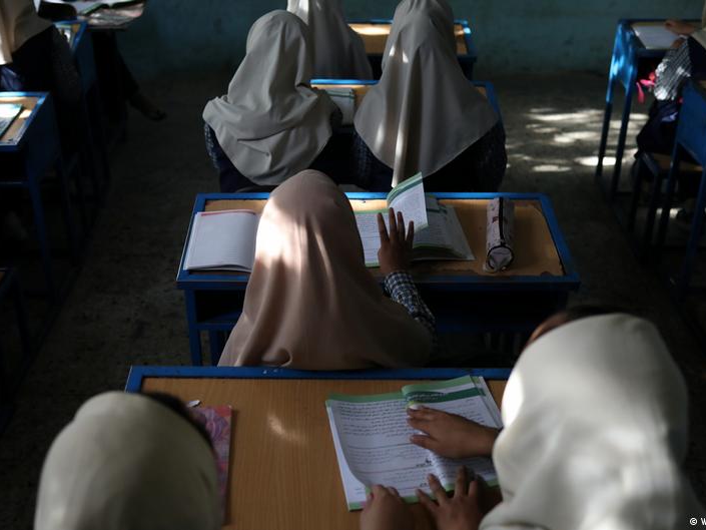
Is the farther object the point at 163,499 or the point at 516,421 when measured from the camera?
the point at 516,421

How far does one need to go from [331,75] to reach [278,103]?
1.05 m

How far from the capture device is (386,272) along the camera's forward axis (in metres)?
2.31

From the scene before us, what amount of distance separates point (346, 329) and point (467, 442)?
37 centimetres

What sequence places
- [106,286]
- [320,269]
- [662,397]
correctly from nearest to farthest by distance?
[662,397]
[320,269]
[106,286]

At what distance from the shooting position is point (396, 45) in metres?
3.02

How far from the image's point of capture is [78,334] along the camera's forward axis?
11.1 feet

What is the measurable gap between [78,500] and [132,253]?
10.5 feet

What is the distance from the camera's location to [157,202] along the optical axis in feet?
14.5

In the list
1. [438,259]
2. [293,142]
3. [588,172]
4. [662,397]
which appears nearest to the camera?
[662,397]

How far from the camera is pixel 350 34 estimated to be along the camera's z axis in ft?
13.1

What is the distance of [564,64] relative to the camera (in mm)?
6291

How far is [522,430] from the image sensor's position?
1.21m

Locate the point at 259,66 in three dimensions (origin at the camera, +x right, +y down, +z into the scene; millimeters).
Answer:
(-352, -749, 3067)

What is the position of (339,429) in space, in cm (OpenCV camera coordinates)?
(-3, 35, 176)

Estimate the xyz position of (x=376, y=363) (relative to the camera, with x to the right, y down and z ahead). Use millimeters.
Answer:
(54, 232, 1933)

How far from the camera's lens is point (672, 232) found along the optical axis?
419 cm

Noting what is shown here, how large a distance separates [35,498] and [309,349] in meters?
1.29

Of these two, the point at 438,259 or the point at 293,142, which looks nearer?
the point at 438,259

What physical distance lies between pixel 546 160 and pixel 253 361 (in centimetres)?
344

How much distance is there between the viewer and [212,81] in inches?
238

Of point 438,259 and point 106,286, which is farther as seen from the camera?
point 106,286

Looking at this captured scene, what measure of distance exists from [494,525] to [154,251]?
3015mm
